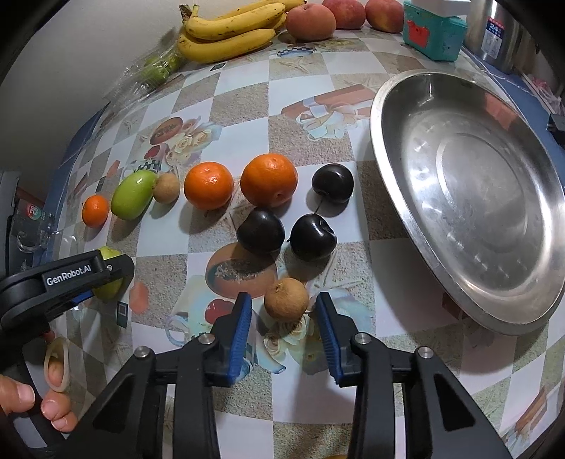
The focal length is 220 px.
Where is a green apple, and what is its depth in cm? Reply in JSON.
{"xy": [106, 292], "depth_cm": 14.6}
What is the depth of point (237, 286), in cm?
14.2
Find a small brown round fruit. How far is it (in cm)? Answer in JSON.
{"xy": [287, 298], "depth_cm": 11.1}
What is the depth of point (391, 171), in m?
0.10
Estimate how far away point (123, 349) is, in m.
0.15
